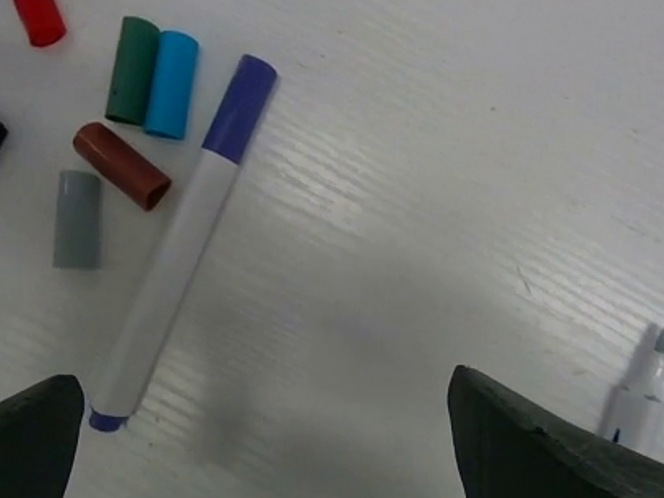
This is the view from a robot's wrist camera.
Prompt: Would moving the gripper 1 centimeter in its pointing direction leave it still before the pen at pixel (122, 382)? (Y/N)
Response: Y

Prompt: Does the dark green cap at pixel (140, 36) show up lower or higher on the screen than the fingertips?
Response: higher

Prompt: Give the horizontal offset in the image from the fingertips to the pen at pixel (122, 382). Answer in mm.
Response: left by 46

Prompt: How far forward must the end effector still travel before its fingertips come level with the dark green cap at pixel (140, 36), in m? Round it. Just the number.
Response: 0.10

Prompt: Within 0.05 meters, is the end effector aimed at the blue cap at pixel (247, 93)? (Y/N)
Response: Y

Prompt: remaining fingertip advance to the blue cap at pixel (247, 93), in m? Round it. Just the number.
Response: 0.09

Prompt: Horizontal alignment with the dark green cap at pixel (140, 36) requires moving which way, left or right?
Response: left

